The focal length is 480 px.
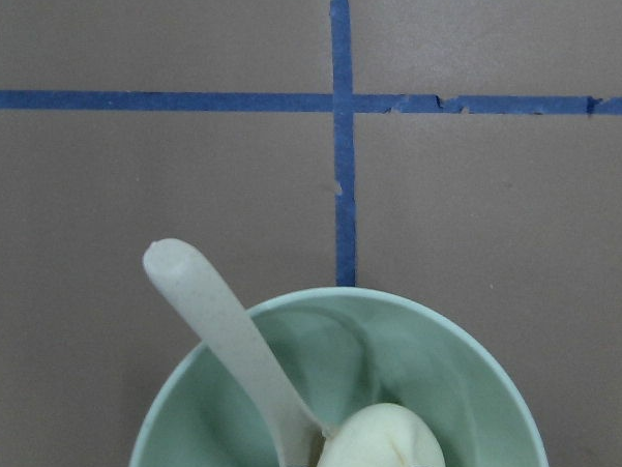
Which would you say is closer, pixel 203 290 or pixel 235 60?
pixel 203 290

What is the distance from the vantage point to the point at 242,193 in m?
0.227

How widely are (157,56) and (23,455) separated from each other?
191 mm

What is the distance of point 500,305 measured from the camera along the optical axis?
0.722 feet

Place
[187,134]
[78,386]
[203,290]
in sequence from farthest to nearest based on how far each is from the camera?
1. [187,134]
2. [78,386]
3. [203,290]

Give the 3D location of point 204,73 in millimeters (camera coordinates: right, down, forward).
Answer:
(-53, -79, 238)

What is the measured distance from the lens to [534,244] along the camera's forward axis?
226 mm

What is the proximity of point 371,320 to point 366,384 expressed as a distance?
3.8 centimetres

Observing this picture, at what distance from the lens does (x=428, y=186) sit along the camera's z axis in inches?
9.06

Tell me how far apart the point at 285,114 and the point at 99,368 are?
0.144 meters

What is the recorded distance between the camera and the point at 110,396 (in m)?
0.208

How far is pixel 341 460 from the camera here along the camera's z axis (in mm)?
151

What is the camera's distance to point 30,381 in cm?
20.8

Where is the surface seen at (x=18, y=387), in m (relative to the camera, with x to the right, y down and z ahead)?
(-0.126, 0.067, 0.207)

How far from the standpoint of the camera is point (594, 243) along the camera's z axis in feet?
0.744

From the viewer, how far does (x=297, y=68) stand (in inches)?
9.43

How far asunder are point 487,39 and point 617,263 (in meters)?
0.128

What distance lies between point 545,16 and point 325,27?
11.6 cm

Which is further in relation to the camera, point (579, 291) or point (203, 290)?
point (579, 291)

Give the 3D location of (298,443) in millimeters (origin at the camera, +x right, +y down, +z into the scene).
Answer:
(-5, 77, 175)

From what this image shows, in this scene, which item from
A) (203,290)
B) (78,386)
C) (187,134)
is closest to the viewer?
(203,290)

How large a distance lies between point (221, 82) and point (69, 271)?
11.4 cm

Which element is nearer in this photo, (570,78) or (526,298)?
(526,298)
